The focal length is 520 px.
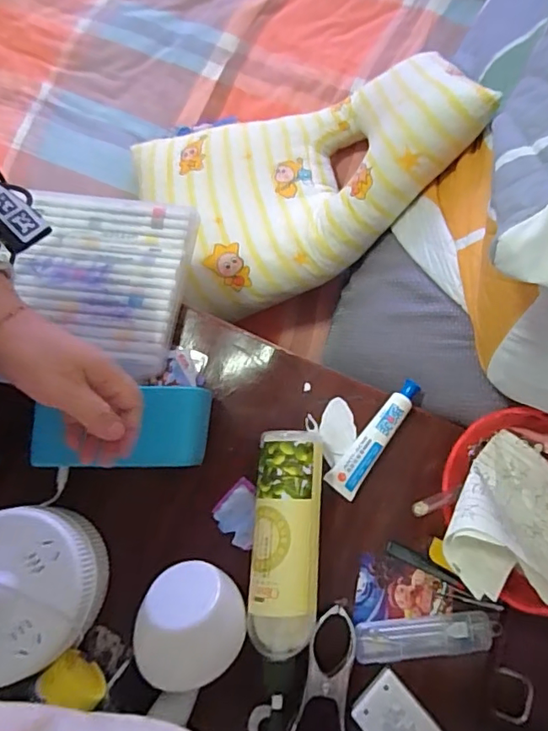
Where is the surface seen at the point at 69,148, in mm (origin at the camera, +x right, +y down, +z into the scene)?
(-343, -379, 916)

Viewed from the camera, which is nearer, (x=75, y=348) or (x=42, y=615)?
(x=75, y=348)

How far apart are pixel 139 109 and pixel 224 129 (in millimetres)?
209

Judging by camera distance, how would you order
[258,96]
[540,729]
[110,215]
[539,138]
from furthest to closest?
[258,96] > [110,215] > [540,729] > [539,138]

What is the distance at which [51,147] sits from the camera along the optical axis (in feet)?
3.014

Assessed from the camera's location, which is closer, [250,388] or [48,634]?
[48,634]

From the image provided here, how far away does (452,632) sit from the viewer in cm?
48.6

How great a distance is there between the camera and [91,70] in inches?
37.41

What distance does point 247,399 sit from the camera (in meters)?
0.565

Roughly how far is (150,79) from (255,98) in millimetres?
198

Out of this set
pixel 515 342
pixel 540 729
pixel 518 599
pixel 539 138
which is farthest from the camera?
pixel 540 729

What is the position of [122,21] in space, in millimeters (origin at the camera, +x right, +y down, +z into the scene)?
(-280, -649, 953)

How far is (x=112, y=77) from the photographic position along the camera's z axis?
942 millimetres

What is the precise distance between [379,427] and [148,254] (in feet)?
1.031

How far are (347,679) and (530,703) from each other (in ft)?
0.524

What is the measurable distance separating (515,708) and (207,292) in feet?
1.819

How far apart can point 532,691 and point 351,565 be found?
0.611 ft

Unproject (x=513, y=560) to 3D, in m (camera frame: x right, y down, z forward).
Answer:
(0.187, 0.147, 0.406)

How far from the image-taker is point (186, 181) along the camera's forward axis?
783 mm

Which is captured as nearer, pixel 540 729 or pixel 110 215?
pixel 540 729

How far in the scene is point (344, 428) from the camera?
0.543 m

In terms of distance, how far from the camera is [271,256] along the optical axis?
0.694 metres

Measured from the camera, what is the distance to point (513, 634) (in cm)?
51.6
